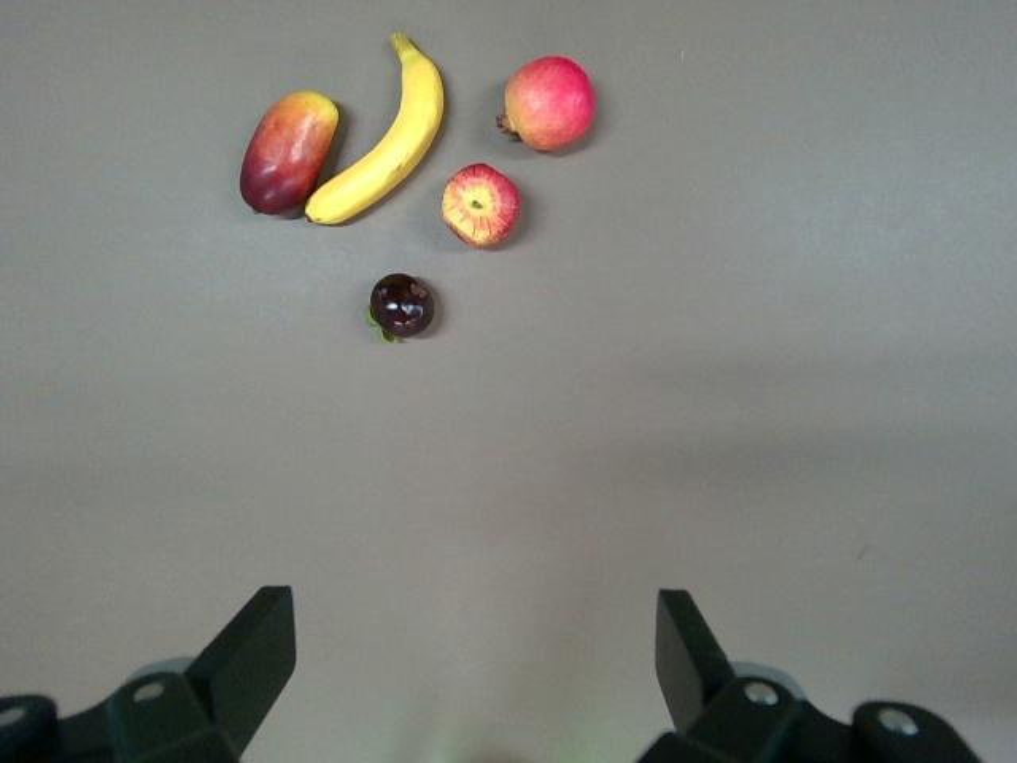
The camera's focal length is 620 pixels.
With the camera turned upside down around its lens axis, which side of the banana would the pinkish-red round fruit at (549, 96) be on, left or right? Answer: left
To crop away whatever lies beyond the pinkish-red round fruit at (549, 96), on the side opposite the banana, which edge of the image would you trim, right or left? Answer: right
